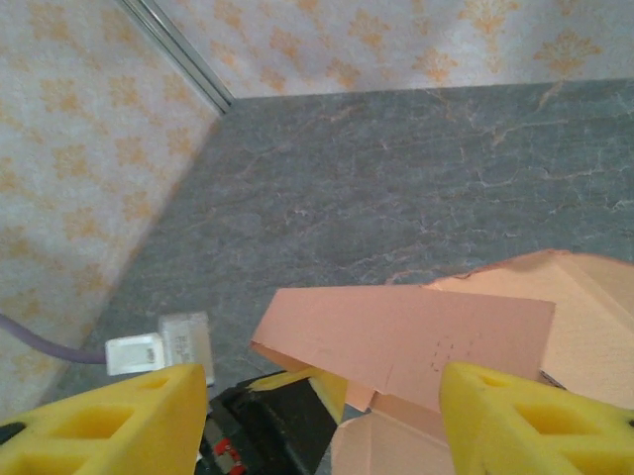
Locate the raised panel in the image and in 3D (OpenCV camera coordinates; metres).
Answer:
[406, 341], at (0.032, 0.040, 0.144)

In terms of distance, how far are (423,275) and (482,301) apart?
0.893 ft

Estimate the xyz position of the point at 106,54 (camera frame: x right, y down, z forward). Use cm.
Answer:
(-33.1, -27.7, 59.1)

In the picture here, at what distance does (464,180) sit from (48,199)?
576 mm

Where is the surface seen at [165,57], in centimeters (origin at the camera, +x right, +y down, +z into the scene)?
(-26.8, -30.6, 66.5)

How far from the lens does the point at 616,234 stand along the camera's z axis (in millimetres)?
331

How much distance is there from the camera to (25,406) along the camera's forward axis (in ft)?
1.93

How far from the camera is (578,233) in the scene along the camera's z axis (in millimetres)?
346

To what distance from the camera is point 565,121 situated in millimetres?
405

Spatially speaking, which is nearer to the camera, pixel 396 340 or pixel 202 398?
pixel 202 398

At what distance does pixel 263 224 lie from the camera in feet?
1.79

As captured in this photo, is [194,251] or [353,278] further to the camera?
[194,251]

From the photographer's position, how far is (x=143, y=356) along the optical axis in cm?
22.4

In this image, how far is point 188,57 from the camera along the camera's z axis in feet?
2.21

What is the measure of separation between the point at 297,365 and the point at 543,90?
41.1cm

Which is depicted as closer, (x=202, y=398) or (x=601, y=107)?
(x=202, y=398)

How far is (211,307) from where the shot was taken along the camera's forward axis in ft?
1.68

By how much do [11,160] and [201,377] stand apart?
59.9 cm
